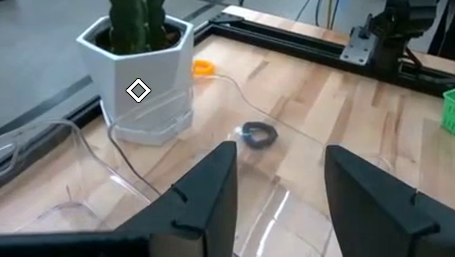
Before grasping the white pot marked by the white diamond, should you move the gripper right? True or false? false
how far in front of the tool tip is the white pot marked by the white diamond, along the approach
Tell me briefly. About 12.8 in along the axis.
